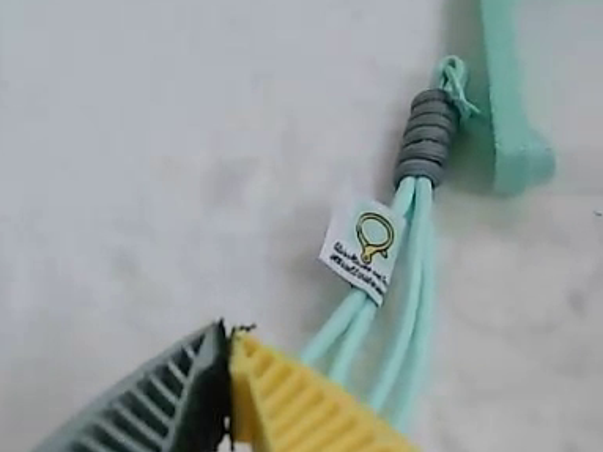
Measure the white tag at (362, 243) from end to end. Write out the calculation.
Physical span: about 2.7 cm
Edges: (349, 283), (376, 202)
Span in pixels = sqrt((376 - 349)^2 + (283 - 202)^2) = 85 px
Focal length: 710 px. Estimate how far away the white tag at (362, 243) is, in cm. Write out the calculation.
Depth = focal length * physical span / span in pixels = 710 * 2.7 / 85 = 22.6 cm
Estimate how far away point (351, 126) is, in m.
0.253
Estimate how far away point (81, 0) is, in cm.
29.6
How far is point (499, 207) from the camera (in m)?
0.232
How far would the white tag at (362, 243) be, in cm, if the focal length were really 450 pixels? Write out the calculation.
Depth = focal length * physical span / span in pixels = 450 * 2.7 / 85 = 14.3 cm
